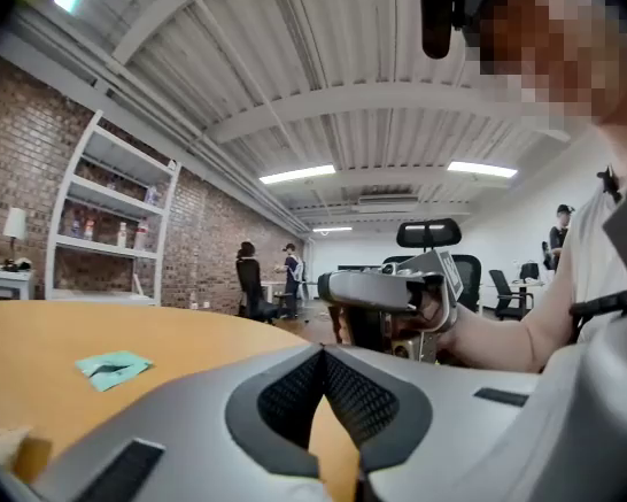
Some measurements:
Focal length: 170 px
**What's the 3D distance the spot at (214, 262) to the spot at (177, 242)?**
0.71 meters

**Not the pixel distance, the real one: how far is the spot at (330, 106) from the spot at (194, 308)?**
3.11 meters

**Give the 3D distance separating the spot at (213, 177) and the spot at (331, 209).**
3.00 meters

**Is the spot at (194, 308) more than 3 meters from where the picture was taken? Yes or no?**
No

